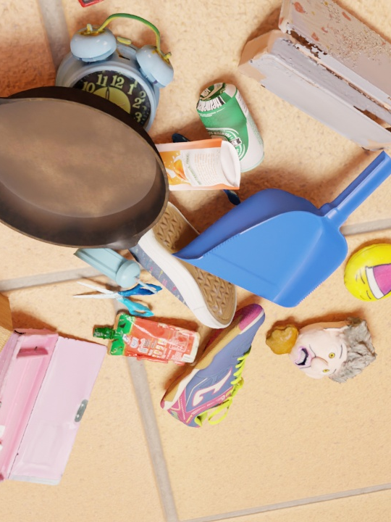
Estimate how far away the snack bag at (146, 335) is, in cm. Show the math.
Opposite edges: (93, 329), (198, 346)
Actual size parallel to the image plane ≈ 15.7 cm
Apparent size = √((198 - 93)² + (346 - 329)²) = 106 px
Focal length ≈ 660 px
Distance = focal length · actual size / apparent size = 660 · 15.7 / 106 = 97.8 cm
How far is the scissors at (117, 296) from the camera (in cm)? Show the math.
Opposite edges: (74, 295), (153, 315)
Actual size parallel to the image plane ≈ 11.2 cm
Apparent size = √((153 - 74)² + (315 - 295)²) = 81 px
Distance = focal length · actual size / apparent size = 660 · 11.2 / 81 = 91.3 cm
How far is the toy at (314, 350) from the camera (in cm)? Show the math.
Opposite edges: (266, 345), (371, 335)
Actual size parallel to the image plane ≈ 16.0 cm
Apparent size = √((371 - 266)² + (345 - 335)²) = 105 px
Distance = focal length · actual size / apparent size = 660 · 16.0 / 105 = 100.6 cm
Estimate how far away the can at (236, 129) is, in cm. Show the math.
Opposite edges: (208, 85), (251, 170)
Actual size parallel to the image plane ≈ 11.0 cm
Apparent size = √((251 - 208)² + (170 - 85)²) = 95 px
Distance = focal length · actual size / apparent size = 660 · 11.0 / 95 = 76.4 cm
